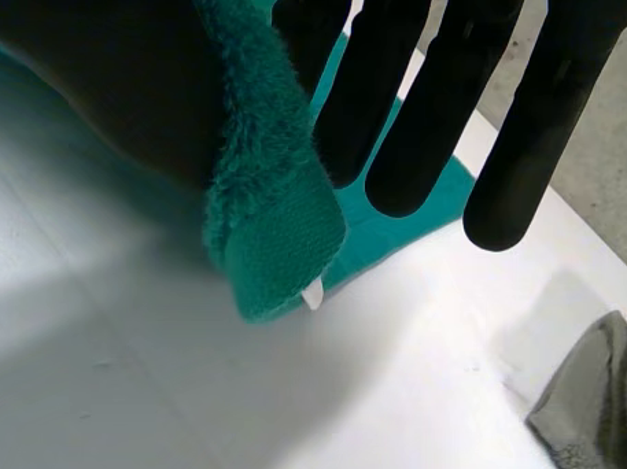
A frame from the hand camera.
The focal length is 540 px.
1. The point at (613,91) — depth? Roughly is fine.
~0.56 meters.
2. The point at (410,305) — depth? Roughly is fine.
~0.25 meters.
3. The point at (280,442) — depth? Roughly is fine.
~0.17 meters.
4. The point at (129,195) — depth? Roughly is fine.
~0.19 meters.
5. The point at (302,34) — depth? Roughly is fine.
~0.13 meters.
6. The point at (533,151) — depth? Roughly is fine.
~0.12 meters.
